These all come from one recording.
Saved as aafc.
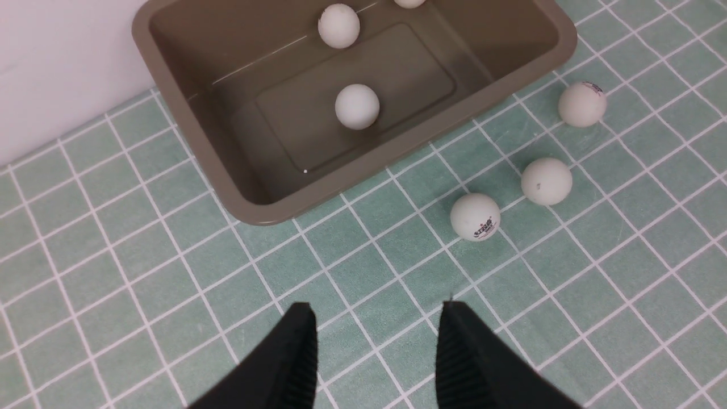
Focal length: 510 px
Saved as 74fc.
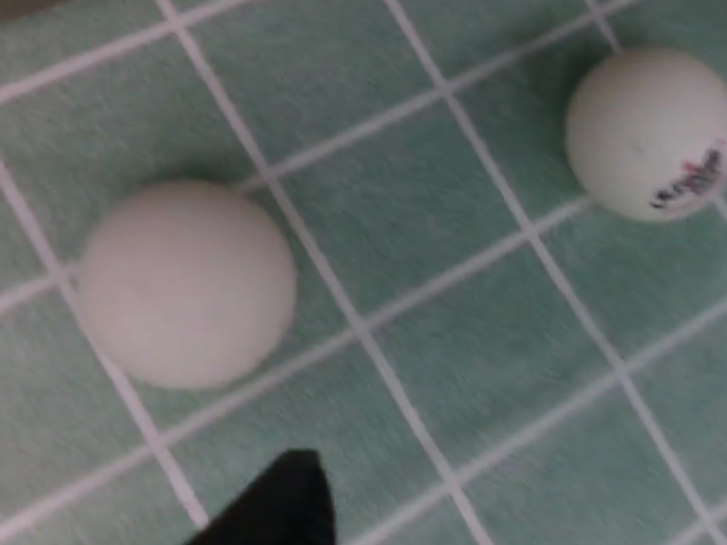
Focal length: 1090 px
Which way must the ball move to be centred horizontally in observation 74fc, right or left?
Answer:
right
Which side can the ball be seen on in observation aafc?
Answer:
right
